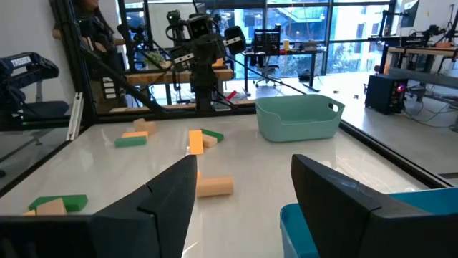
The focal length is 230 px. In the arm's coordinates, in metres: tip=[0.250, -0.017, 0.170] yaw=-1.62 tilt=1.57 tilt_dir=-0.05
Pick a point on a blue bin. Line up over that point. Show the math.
Blue bin: pixel (436, 201)
Where the gripper would land: below the image
Offset right in the image ≈ 0.227 m
Offset up in the image ≈ 0.124 m
Image right, in the arm's axes = (cos(yaw), sin(yaw)) = (cos(-1.62), sin(-1.62)) = (-0.049, -0.999)
Image up, in the arm's axes = (-sin(yaw), cos(yaw)) = (0.999, -0.049)
Move = offset right × image right + offset up × image up = 0.227 × (-0.049, -0.999) + 0.124 × (0.999, -0.049) = (0.113, -0.233) m
Goal = tip + move = (0.250, -0.017) + (0.113, -0.233) = (0.363, -0.250) m
Distance to move = √(0.113² + (-0.233)²) = 0.259 m
Lined up before the move (within 0.02 m)? 0.259 ≥ 0.02, so no
